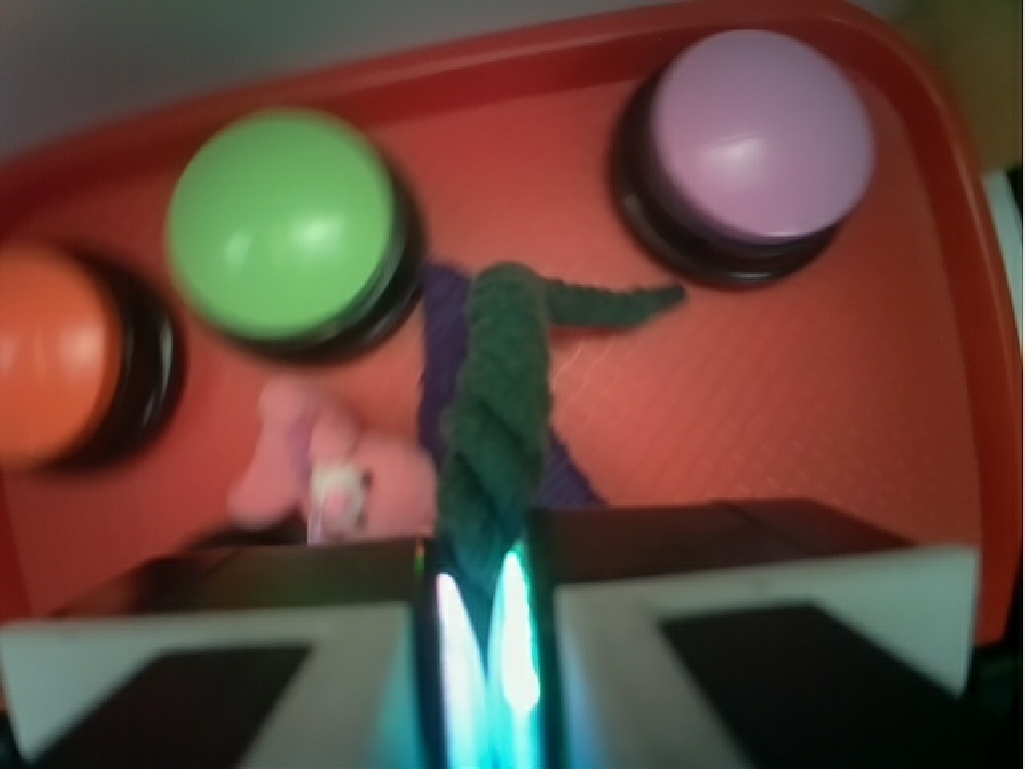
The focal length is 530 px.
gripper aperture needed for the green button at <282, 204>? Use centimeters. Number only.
7.1

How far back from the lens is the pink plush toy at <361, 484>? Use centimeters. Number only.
15.1

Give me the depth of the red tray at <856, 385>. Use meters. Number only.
0.190

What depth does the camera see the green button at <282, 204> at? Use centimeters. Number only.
15.8

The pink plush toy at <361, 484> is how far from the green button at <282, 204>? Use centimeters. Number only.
8.8

